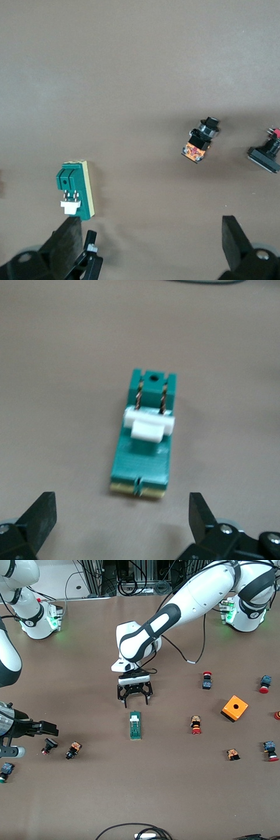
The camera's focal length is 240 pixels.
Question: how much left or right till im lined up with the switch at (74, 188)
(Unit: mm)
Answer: 164 to the left

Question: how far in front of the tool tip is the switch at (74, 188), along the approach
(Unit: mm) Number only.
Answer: 288

